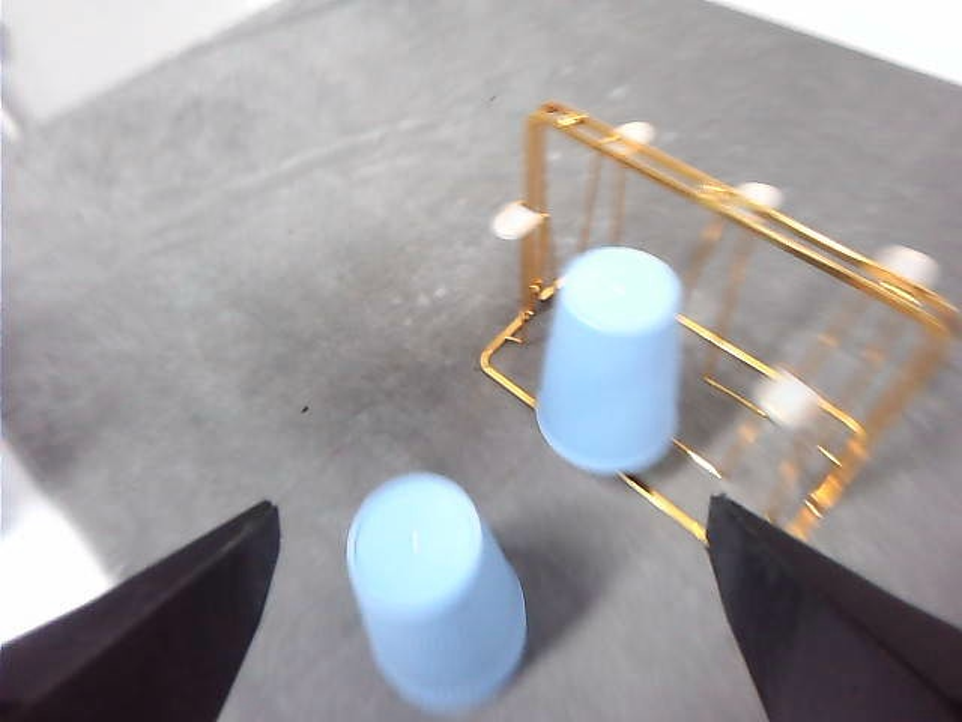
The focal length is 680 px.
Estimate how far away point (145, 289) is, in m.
0.546
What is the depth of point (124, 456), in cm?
45.9
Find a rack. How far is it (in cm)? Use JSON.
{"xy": [722, 211], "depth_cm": 31.8}
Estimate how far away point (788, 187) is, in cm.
56.3
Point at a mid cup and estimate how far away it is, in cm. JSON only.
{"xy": [609, 363], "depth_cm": 32.4}
